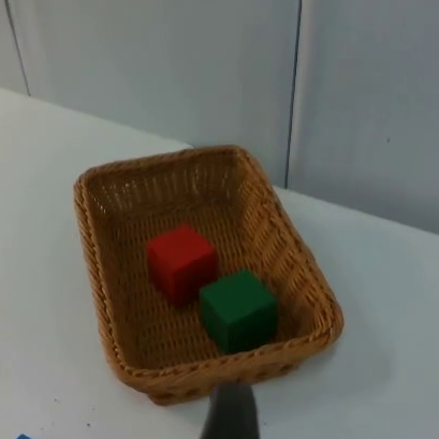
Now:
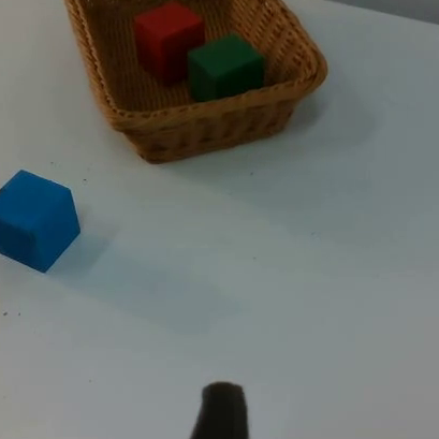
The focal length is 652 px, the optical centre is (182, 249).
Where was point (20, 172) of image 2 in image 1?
[20, 437]
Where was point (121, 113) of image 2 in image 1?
[129, 370]
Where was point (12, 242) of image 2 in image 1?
out of view
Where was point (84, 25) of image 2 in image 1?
[95, 251]
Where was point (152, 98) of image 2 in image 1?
[162, 323]
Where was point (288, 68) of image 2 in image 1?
[302, 304]
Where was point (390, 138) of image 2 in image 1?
[410, 384]
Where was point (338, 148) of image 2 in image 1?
[356, 394]
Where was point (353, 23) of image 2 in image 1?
[367, 234]
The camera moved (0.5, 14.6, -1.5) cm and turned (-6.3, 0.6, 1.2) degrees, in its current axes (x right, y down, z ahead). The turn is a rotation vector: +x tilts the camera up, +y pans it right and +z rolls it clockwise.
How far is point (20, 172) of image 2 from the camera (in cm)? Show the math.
In image 1: (20, 437)
Lens distortion: small
With the camera's turn undone = (20, 437) rotated by (6.3, -0.6, -1.2) degrees = (20, 365)
Parallax in y = 365 - 172 = 193 px
Pixels from centre = 365 - 249 = 116 px
Depth = (focal length * move down - pixels from centre * move ahead) / parallax = (652 * 14.6 - 116 * (-1.5)) / 193 = (9519.2 - (-174)) / 193 = 9693.2 / 193 = 50.2 cm
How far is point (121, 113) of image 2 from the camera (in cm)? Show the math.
In image 1: (129, 370)
Lens distortion: small
With the camera's turn undone = (129, 370) rotated by (6.3, -0.6, -1.2) degrees = (125, 298)
Parallax in y = 298 - 113 = 185 px
Pixels from centre = 298 - 249 = 49 px
Depth = (focal length * move down - pixels from centre * move ahead) / parallax = (652 * 14.6 - 49 * (-1.5)) / 185 = (9519.2 - (-73.5)) / 185 = 9592.7 / 185 = 51.9 cm
